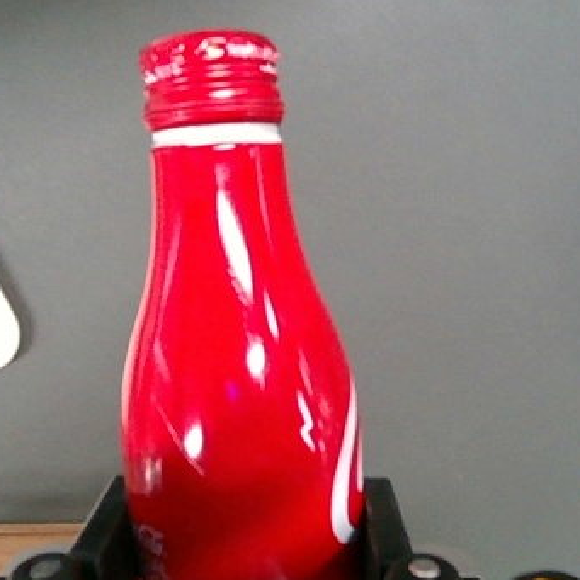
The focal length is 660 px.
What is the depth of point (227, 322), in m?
0.12
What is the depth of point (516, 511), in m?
0.59
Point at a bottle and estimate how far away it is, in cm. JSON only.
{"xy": [240, 427], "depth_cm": 11.8}
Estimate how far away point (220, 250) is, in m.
0.12
